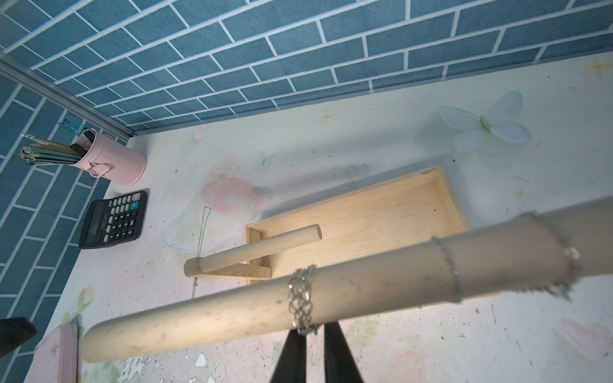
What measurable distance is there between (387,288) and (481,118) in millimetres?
370

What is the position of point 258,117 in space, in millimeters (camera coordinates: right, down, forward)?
(-118, -176, 501)

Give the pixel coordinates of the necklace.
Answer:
(301, 298)

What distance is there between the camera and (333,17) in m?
0.33

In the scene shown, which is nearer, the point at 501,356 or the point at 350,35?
the point at 501,356

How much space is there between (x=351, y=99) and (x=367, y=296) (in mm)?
413

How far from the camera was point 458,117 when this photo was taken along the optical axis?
1.103 ft

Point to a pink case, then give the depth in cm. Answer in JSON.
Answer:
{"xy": [56, 351], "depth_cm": 43.2}

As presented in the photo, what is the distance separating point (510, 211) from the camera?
27.3 cm

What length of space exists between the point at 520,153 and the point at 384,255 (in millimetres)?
343

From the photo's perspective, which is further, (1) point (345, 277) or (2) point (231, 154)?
(2) point (231, 154)

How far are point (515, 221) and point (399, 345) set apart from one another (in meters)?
0.26

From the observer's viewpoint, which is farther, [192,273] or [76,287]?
[76,287]

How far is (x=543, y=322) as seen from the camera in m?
0.23

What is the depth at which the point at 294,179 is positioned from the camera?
1.336 feet

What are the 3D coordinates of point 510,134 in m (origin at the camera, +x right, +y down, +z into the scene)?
(0.284, -0.085, 0.302)

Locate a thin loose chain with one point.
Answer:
[202, 232]

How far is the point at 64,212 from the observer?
0.59 metres

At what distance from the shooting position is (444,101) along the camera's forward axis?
35.2 centimetres

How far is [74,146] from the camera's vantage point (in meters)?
0.46
